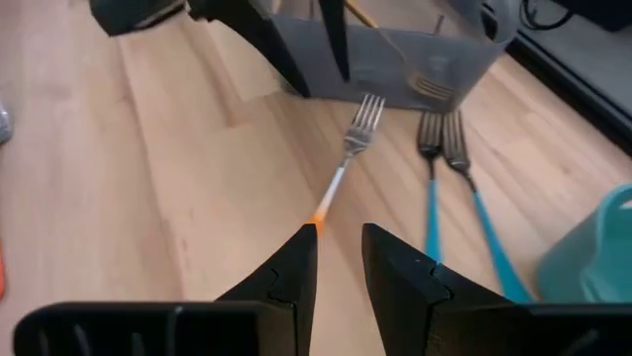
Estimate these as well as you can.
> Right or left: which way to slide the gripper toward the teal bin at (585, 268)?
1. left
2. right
2.
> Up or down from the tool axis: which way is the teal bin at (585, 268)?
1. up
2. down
2.
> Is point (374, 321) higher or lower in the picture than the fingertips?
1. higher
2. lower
2.
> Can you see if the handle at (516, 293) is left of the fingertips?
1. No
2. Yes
1.
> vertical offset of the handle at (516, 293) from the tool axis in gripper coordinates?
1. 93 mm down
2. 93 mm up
1.
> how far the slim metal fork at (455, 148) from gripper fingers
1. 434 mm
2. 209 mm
2.
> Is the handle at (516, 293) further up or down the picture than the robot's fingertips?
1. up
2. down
2.
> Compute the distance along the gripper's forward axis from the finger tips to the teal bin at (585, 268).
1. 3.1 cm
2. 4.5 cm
2.
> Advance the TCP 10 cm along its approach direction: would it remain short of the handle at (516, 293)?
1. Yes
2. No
2.
